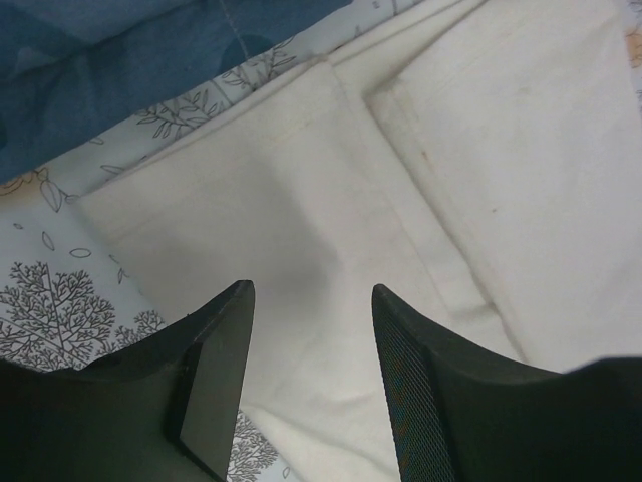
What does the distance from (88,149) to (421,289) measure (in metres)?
0.162

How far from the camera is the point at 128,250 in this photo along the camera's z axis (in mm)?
161

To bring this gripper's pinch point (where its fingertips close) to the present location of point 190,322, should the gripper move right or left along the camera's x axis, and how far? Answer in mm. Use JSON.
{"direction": "left", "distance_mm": 31}

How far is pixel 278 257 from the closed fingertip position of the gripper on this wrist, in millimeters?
34

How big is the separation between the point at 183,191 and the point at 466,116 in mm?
135

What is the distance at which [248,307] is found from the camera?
14.1cm

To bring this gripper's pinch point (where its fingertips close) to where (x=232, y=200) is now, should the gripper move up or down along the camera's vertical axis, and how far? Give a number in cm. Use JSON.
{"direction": "up", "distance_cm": 3.7}

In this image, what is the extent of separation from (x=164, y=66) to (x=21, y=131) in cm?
5.1

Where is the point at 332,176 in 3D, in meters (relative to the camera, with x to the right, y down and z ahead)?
(0.009, -0.031, 0.176)

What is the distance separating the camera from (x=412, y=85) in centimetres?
17.5

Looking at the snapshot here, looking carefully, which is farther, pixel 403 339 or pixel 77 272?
pixel 77 272

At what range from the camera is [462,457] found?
0.064 m

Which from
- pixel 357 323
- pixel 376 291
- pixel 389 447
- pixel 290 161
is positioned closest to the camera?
pixel 376 291

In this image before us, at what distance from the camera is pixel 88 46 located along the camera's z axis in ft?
0.381

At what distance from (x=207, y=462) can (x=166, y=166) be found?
111mm

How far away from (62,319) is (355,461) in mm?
165

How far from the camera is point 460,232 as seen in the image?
20.0 cm

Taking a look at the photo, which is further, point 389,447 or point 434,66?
point 389,447

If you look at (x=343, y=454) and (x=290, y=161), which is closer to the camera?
(x=290, y=161)

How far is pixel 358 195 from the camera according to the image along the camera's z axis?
181mm

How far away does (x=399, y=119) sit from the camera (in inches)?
6.99

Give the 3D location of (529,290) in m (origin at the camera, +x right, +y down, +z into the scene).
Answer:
(0.122, 0.026, 0.221)

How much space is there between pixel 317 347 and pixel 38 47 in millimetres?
157

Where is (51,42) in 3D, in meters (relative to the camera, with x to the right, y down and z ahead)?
(-0.074, -0.057, 0.110)

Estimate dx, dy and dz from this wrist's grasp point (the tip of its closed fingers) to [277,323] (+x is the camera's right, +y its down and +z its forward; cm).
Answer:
(-1.5, 1.9, 3.6)

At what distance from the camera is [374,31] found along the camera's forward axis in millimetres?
166

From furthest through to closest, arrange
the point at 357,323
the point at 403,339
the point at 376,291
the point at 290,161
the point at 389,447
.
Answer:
the point at 389,447 > the point at 357,323 > the point at 290,161 > the point at 376,291 > the point at 403,339
